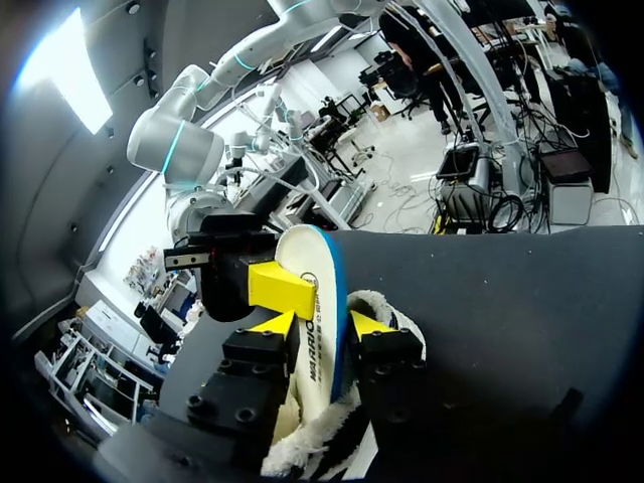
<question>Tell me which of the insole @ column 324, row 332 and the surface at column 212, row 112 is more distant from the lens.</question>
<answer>surface at column 212, row 112</answer>
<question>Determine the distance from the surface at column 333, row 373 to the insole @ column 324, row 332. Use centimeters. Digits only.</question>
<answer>2.3</answer>
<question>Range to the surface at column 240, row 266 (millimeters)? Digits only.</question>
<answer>128</answer>
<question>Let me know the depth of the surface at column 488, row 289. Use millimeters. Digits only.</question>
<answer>119</answer>
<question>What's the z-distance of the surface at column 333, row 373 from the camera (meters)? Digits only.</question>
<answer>0.093</answer>
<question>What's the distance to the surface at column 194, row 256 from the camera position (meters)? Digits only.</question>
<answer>0.146</answer>
